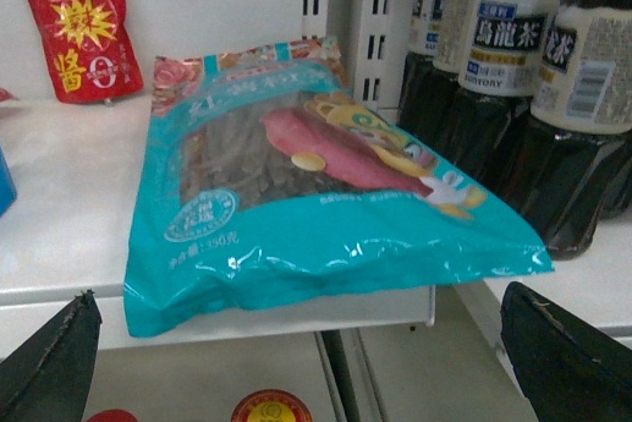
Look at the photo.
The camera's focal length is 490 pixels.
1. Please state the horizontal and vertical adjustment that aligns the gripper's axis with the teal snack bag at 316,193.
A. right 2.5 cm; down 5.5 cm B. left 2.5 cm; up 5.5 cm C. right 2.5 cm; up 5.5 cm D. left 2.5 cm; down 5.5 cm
A
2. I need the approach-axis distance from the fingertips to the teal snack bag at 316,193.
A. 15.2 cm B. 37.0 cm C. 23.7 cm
A
